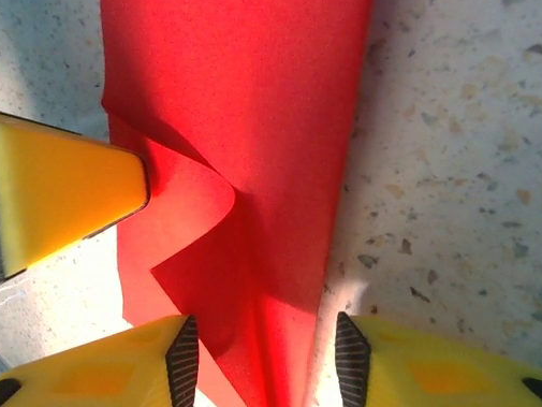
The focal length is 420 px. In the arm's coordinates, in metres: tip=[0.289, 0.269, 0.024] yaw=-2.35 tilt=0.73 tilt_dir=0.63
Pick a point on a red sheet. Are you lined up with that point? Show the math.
Red sheet: at (234, 16)
Going straight down, the gripper lands at: (305, 305)
Gap right in the picture ≈ -0.019 m
Gap up in the picture ≈ 0.067 m
Picture right, in the arm's axes = (cos(yaw), sin(yaw)) = (cos(-2.35), sin(-2.35)) = (-0.703, -0.711)
Picture up, in the arm's axes = (-sin(yaw), cos(yaw)) = (0.711, -0.703)
Move = gap right × picture right + gap up × picture up = -0.019 × (-0.703, -0.711) + 0.067 × (0.711, -0.703) = (0.061, -0.034) m
Goal = tip + move = (0.289, 0.269) + (0.061, -0.034) = (0.350, 0.235) m
Distance to move = √(0.061² + (-0.034)²) = 0.070 m
Lined up (within 0.02 m)? 0.070 ≥ 0.02, so no
